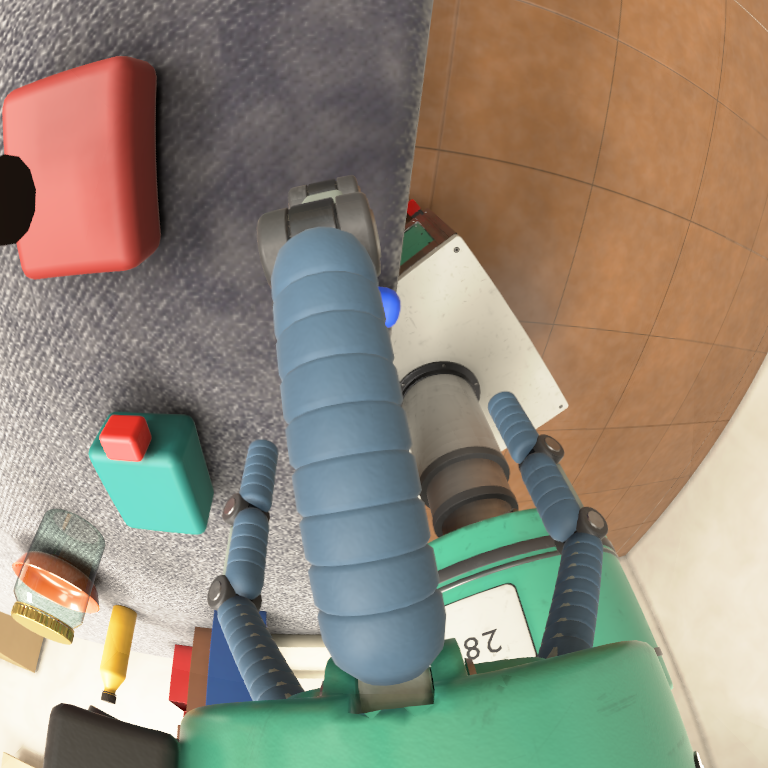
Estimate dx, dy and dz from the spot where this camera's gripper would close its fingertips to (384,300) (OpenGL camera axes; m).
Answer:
(0.007, 0.046, -0.074)

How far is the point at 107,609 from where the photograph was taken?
1.889 feet

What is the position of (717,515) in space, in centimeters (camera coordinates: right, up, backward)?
(195.4, -77.1, -164.4)

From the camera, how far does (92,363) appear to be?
0.271 meters

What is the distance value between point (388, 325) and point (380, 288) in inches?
1.00

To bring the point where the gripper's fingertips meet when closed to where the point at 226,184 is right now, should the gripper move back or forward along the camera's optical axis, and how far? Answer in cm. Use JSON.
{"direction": "forward", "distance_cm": 3.7}

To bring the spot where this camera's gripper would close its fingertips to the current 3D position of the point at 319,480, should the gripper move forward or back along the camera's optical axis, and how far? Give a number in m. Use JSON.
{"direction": "back", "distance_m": 0.133}

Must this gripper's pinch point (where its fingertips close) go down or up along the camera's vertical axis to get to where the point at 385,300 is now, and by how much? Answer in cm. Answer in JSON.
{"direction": "up", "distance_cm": 4.6}

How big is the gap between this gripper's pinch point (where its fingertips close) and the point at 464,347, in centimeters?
63.6

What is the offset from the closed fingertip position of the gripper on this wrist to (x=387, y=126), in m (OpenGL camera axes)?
(0.009, 0.149, -0.029)

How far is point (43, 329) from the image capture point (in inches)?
9.63

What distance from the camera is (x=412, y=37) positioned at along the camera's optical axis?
17.2cm

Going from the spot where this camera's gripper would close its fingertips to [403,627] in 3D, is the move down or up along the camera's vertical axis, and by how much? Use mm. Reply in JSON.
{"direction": "down", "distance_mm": 34}

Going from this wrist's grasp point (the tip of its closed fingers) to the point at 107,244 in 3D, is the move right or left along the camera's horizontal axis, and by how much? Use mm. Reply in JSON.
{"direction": "left", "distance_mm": 150}

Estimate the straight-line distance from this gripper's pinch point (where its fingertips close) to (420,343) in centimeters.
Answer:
60.2

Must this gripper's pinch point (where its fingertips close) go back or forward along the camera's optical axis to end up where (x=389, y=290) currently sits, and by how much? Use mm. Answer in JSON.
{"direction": "forward", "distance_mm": 81}

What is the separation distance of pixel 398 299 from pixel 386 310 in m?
0.012

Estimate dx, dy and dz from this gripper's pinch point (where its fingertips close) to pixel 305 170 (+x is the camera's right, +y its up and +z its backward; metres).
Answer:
(-0.041, 0.124, -0.040)

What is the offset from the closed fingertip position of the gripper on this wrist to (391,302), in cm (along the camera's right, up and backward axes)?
(1.2, 4.5, -7.5)
